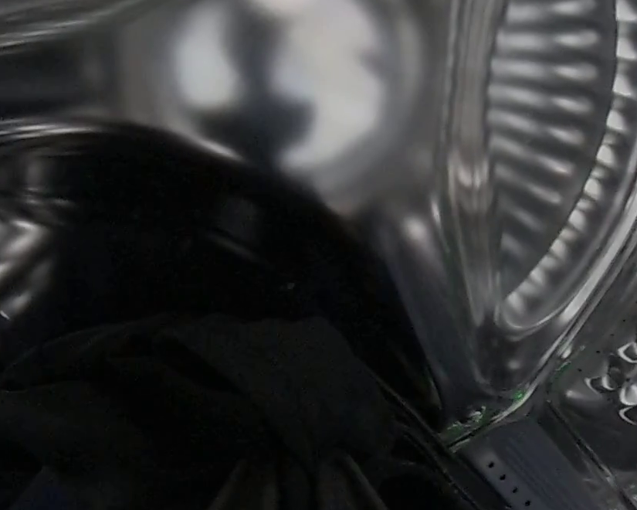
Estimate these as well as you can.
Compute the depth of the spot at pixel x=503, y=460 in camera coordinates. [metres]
0.213 metres
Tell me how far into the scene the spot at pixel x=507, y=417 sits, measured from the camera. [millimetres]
251 millimetres
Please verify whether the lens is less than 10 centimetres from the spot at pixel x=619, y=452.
no
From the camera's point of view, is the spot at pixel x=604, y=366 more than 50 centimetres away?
no
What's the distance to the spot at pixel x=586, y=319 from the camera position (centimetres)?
24.3 centimetres
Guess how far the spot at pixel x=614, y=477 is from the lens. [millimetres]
189 millimetres
